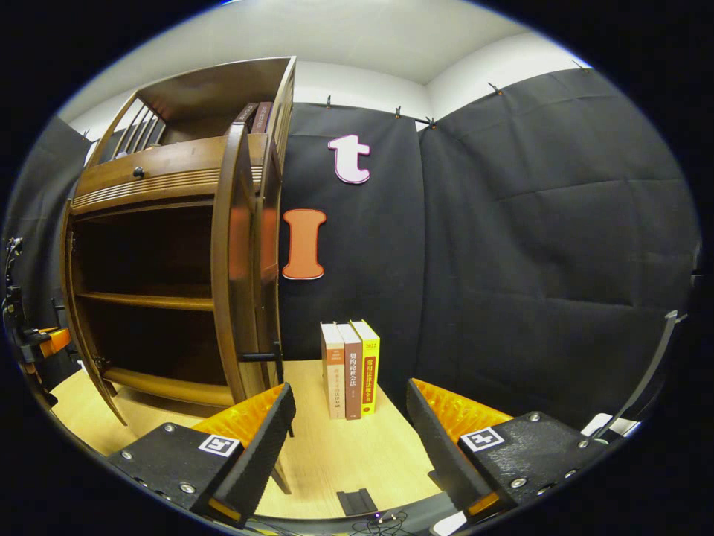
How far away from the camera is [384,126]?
1.095 metres

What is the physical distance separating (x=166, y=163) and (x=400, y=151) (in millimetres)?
1103

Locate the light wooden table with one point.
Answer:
(329, 461)

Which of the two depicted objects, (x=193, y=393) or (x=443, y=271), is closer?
(x=193, y=393)

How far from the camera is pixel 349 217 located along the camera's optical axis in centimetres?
105.1

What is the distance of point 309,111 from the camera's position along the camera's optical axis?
96.7 centimetres

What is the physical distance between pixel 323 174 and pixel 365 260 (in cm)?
49.1

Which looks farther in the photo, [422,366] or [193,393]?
[422,366]

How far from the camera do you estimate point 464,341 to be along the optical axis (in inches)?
35.58

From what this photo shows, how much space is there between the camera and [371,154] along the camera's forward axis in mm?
1075

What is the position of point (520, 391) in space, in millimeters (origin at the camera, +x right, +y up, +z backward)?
(589, -488, -581)

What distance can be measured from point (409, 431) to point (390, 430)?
50 mm

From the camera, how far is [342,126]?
102.5cm

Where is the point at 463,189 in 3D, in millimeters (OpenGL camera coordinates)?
(486, 405, -950)

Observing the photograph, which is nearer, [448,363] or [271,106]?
[271,106]

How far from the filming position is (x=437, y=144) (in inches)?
42.92

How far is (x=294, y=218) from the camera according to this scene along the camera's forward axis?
0.961m

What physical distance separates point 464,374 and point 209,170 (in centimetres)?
118.4

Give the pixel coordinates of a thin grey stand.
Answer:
(656, 357)
